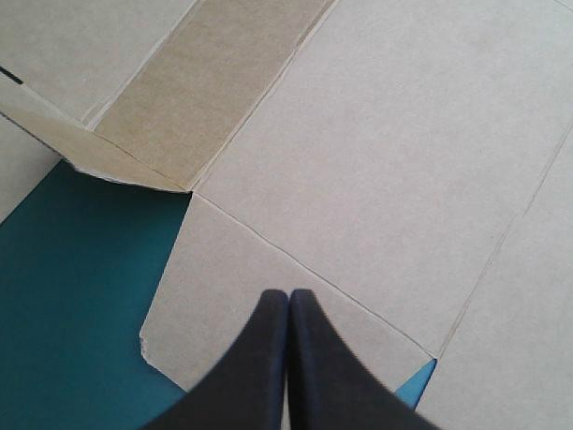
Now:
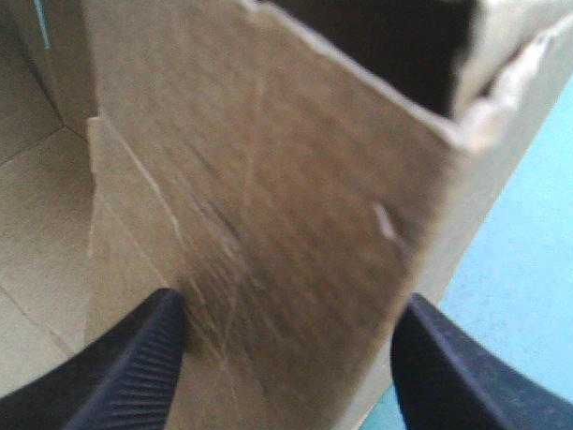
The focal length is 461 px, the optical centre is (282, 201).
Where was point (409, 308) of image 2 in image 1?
on the gripper
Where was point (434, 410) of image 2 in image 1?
on the gripper
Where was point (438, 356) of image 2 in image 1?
on the gripper
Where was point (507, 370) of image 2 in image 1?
on the gripper
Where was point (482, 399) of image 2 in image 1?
on the gripper
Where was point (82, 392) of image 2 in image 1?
on the gripper
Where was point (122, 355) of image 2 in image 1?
on the gripper
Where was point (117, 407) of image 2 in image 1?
on the gripper
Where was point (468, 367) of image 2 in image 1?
on the gripper
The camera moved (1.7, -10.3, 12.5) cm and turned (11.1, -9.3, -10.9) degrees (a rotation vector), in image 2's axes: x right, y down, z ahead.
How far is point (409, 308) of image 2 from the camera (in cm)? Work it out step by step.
Same point in image 1: it moves with the camera, so can't triangulate
Estimated depth ≈ 10.8 cm
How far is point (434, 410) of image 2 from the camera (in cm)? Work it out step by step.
Same point in image 1: it moves with the camera, so can't triangulate
Estimated depth ≈ 9.2 cm
